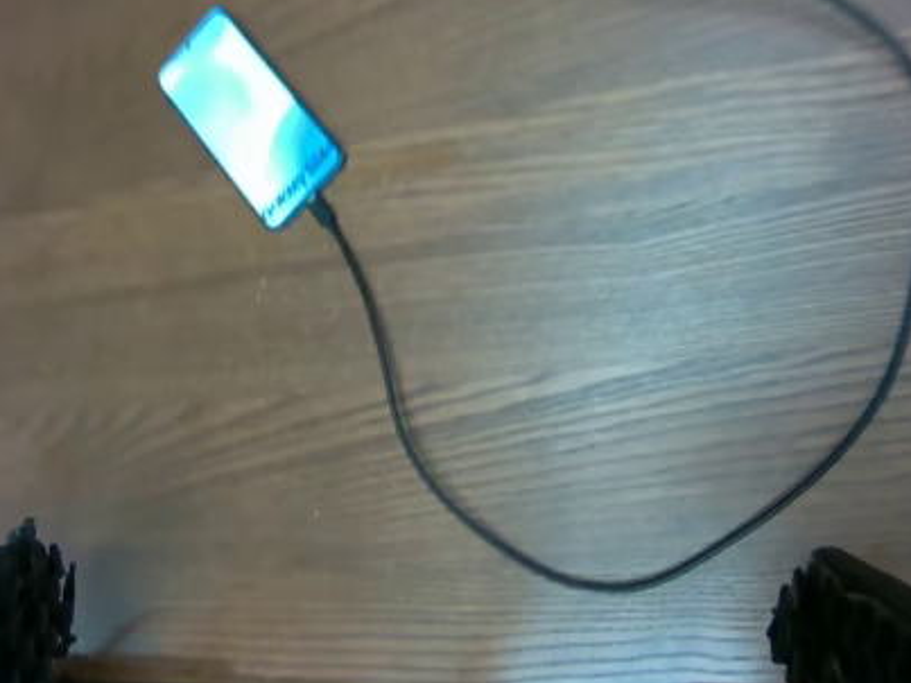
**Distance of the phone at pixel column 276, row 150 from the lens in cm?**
50.6 cm

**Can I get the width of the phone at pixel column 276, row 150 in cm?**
7.3 cm

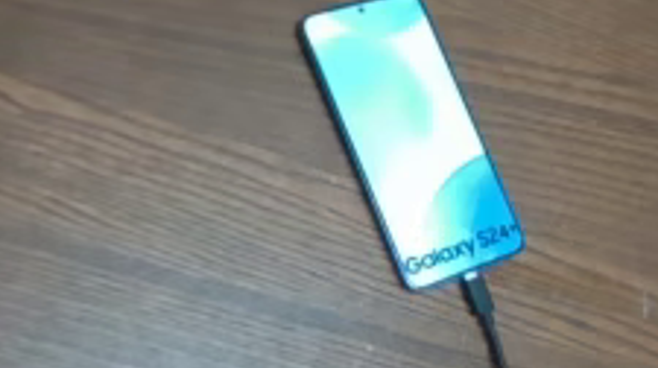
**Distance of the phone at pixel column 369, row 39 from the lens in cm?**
50.6 cm

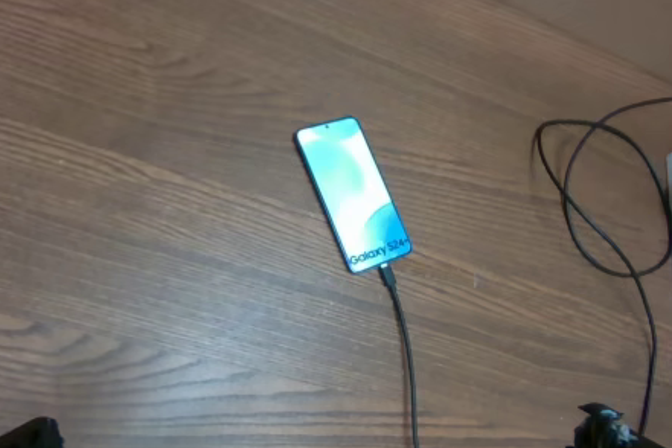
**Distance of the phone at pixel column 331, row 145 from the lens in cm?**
50.5 cm

